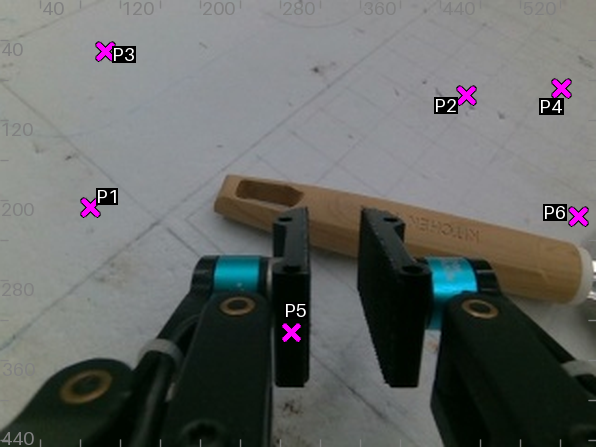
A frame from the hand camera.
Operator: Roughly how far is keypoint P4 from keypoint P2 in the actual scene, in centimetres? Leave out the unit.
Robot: 5.3
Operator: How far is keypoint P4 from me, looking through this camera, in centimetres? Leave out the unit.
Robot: 20.2
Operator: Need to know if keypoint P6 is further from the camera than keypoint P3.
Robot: No
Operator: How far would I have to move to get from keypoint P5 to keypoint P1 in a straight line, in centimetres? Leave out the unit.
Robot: 10.5
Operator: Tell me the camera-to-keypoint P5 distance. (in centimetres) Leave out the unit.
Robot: 7.4
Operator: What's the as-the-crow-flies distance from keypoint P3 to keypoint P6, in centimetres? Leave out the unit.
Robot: 21.8
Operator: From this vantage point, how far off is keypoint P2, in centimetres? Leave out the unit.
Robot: 19.3
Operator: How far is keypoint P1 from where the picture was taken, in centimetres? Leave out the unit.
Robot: 14.4
